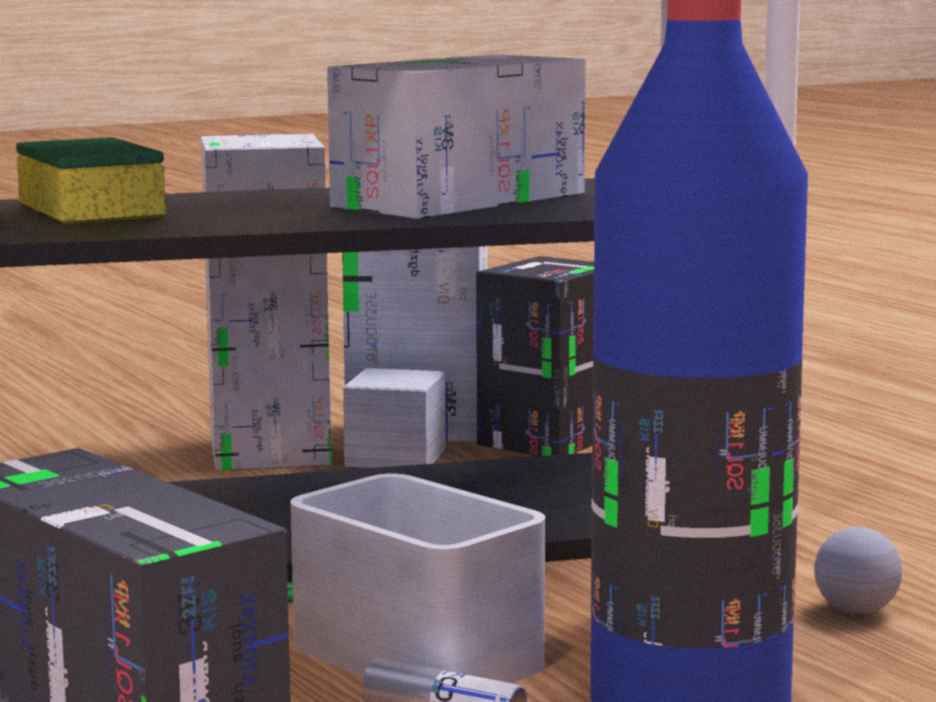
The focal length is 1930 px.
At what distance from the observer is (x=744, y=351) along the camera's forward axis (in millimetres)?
775

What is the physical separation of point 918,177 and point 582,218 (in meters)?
1.713

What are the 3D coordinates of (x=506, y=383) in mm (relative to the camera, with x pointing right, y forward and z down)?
(25, 1247, 21)

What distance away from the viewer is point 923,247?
2.049m

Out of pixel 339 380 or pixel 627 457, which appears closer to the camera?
pixel 627 457

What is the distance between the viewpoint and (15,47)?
3291 millimetres

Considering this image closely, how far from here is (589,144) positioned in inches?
119.89

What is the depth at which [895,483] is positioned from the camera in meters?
1.176

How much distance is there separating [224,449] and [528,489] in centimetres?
20.6

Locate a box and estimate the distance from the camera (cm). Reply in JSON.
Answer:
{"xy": [267, 320], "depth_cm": 119.7}

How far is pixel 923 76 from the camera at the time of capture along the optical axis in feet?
14.260

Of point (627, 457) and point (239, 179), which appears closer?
point (627, 457)

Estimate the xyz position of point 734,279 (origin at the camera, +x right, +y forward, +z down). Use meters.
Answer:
(0.106, 0.767, -0.029)

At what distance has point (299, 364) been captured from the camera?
1.207 m

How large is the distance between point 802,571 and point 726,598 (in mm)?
232

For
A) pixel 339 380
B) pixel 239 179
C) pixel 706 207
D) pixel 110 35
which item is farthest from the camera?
pixel 110 35

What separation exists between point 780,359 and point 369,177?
31.6 cm

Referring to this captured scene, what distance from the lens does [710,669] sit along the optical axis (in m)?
0.801
